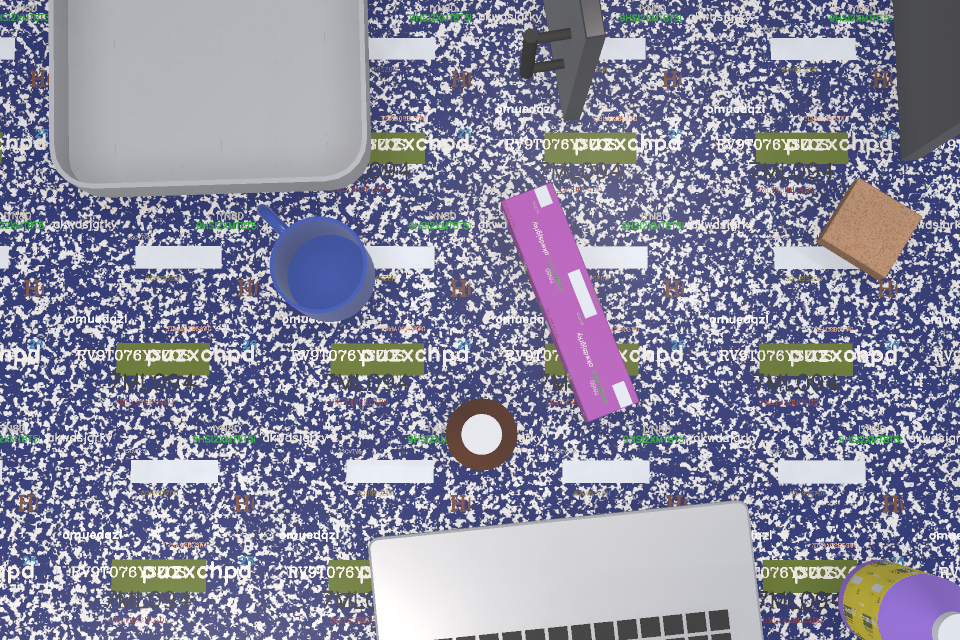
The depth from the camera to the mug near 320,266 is 114.1 cm.
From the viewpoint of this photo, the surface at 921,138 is 109.6 cm away.
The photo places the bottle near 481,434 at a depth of 99.6 cm.
